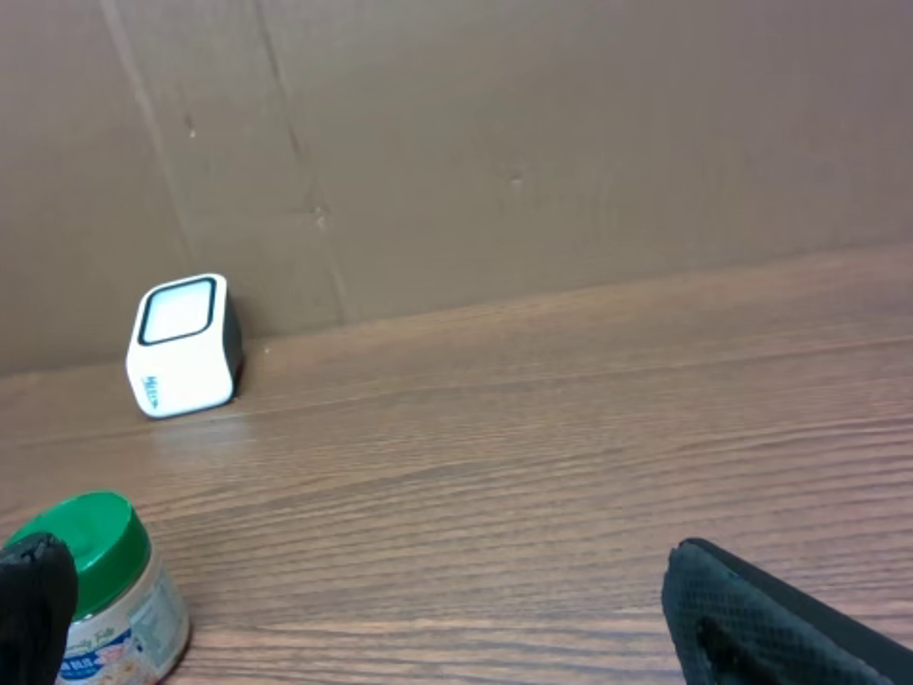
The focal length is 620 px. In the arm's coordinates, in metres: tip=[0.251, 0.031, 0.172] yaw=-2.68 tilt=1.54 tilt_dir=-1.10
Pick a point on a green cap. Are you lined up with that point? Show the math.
Green cap: pixel (94, 522)
Going straight down, the gripper lands: below the image
Error right in the image ≈ -0.162 m
Error up in the image ≈ 0.153 m
Image right, in the arm's axes = (cos(yaw), sin(yaw)) = (cos(-2.68), sin(-2.68)) = (-0.895, -0.445)
Image up, in the arm's axes = (-sin(yaw), cos(yaw)) = (0.445, -0.895)
Move = error right · image right + error up · image up = -0.162 · (-0.895, -0.445) + 0.153 · (0.445, -0.895) = (0.213, -0.065) m
New position = tip + move = (0.251, 0.031) + (0.213, -0.065) = (0.464, -0.034) m
Length of the move = √(0.213² + (-0.065)²) = 0.223 m
Lined up (within 0.02 m)? 0.223 ≥ 0.02, so no
